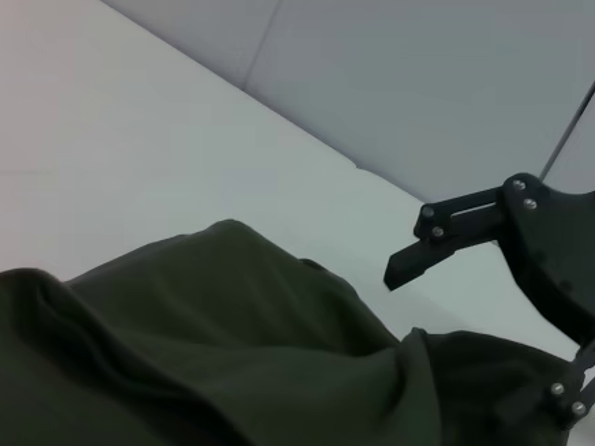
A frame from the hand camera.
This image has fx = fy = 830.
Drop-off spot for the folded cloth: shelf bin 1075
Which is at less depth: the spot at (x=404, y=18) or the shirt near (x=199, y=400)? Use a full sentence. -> Of the spot at (x=404, y=18) and the shirt near (x=199, y=400), the shallower in depth is the shirt near (x=199, y=400).
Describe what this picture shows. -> A dark green piece of fabric lies crumpled on a plain white surface, with a black gripper reaching in from the right.
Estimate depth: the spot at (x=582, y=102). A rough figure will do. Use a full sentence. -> The spot at (x=582, y=102) is at a depth of 32 in.
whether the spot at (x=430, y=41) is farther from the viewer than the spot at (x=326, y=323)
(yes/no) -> Yes
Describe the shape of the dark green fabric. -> It is an irregular, crumpled shape with soft folds and raised ridges.
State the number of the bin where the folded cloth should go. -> Bin 1075
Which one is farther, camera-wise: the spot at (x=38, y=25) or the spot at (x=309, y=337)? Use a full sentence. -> Between the spot at (x=38, y=25) and the spot at (x=309, y=337), the one lying at greater depth is the spot at (x=38, y=25).
